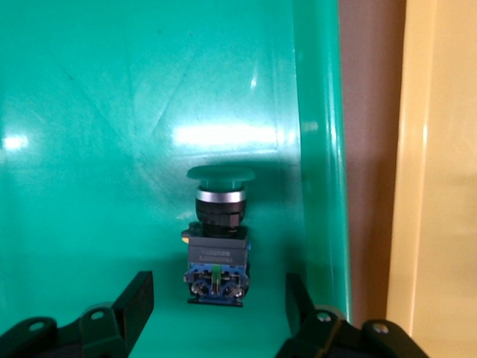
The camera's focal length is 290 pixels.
Report fingertip-to-button at (218, 239) range. Measure in centimetres. Roughly is fine. Answer in JSON. Answer: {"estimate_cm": 3}
Please give the horizontal and the vertical move that line up the jaws with the green tray at (112, 112). Measure in centimetres. Roughly is fine. Answer in JSON. Count right and down as positive. Answer: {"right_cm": -7, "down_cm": -10}
Approach-axis distance from fingertips to the green tray at (112, 112), please. Measure in centimetres. Roughly is fine. Answer in JSON. Answer: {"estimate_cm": 4}
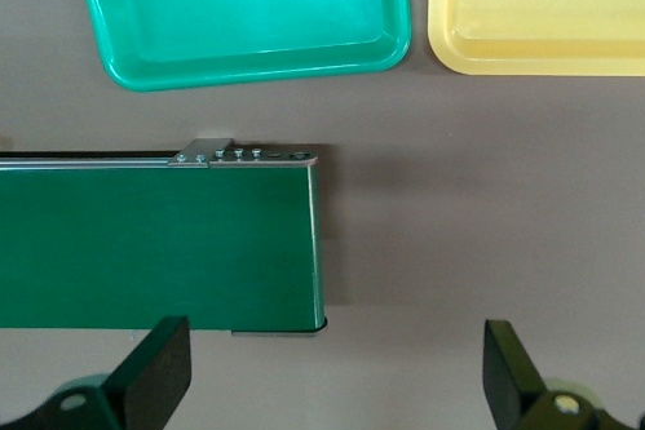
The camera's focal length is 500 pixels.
Report fingertip-to-conveyor belt at (131, 247) range. Measure in centimetres. Roughly is fine. Answer in JSON. Answer: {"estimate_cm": 31}
